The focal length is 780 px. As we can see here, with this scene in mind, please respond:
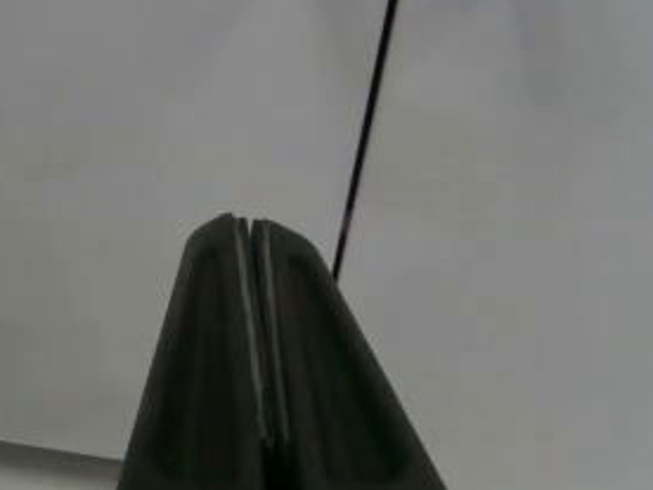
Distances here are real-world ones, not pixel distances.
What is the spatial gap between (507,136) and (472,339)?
15.5 centimetres

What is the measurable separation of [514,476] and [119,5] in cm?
45.6

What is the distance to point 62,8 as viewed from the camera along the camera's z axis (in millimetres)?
305

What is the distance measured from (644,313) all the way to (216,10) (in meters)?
0.281

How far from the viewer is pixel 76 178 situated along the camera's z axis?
1.247ft

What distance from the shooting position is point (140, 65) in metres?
0.327

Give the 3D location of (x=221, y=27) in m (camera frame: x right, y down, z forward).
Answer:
(-0.043, -0.088, 0.313)

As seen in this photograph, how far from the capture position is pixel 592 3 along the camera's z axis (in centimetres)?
30.5

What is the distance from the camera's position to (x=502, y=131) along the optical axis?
13.79 inches

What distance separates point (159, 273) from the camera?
0.436 m

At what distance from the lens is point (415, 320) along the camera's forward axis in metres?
0.458

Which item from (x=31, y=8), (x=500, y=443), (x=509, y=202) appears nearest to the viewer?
(x=31, y=8)

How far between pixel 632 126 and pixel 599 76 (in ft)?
0.103

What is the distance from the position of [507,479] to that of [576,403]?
0.116 meters

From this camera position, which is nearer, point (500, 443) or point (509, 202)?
point (509, 202)

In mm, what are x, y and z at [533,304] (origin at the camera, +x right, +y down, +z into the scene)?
(109, 32, 441)

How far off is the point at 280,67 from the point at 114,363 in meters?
0.273

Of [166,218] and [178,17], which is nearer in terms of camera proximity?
[178,17]

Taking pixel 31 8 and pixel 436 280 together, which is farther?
pixel 436 280

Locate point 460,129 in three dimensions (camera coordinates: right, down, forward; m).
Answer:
(0.056, -0.050, 0.350)

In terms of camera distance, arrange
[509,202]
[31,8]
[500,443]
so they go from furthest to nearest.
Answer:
1. [500,443]
2. [509,202]
3. [31,8]

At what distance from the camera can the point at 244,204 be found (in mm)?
391

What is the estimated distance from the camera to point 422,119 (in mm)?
347
